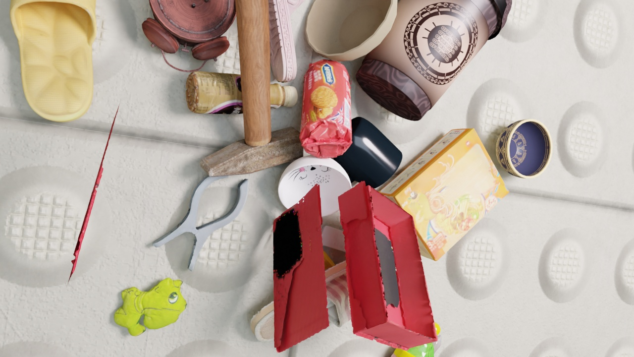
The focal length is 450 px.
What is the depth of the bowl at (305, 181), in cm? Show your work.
Opposite edges: (277, 187), (352, 186)
Actual size ≈ 11.7 cm
Size in the image = √((352 - 277)² + (187 - 186)²) = 75 px
Depth = focal length · actual size / size in the image = 450 · 11.7 / 75 = 70.2 cm
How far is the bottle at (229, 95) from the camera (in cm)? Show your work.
Opposite edges: (185, 92), (297, 92)
Actual size ≈ 16.8 cm
Size in the image = 297 - 185 = 112 px
Depth = focal length · actual size / size in the image = 450 · 16.8 / 112 = 67.5 cm
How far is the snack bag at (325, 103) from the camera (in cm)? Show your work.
Opposite edges: (325, 59), (325, 158)
Actual size ≈ 15.1 cm
Size in the image = 158 - 59 = 99 px
Depth = focal length · actual size / size in the image = 450 · 15.1 / 99 = 68.6 cm
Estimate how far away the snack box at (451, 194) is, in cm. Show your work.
Opposite edges: (419, 247), (502, 177)
Actual size ≈ 19.4 cm
Size in the image = √((502 - 419)² + (247 - 177)²) = 109 px
Depth = focal length · actual size / size in the image = 450 · 19.4 / 109 = 80.1 cm
